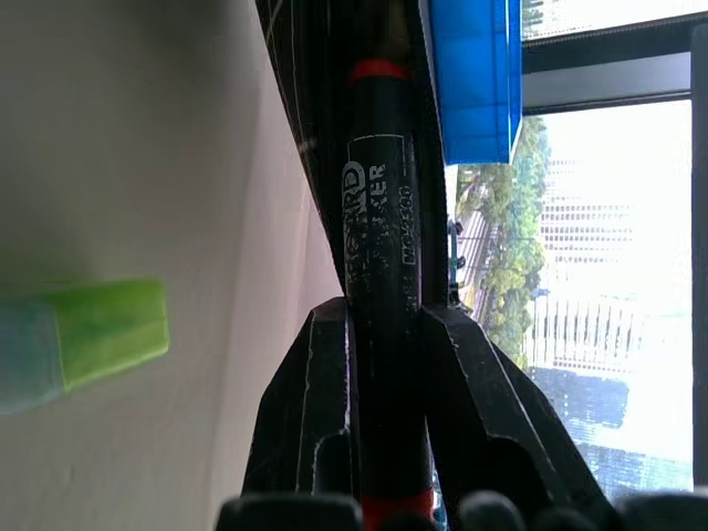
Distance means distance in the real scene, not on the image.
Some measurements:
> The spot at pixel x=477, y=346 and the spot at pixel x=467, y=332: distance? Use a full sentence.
The real-world distance between the spot at pixel x=477, y=346 and the spot at pixel x=467, y=332 is approximately 0.2 inches.
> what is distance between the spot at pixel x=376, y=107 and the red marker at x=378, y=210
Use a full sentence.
The distance of the spot at pixel x=376, y=107 from the red marker at x=378, y=210 is about 0.9 inches.
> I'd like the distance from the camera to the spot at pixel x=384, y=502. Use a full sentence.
The distance from the camera to the spot at pixel x=384, y=502 is 3.4 inches.
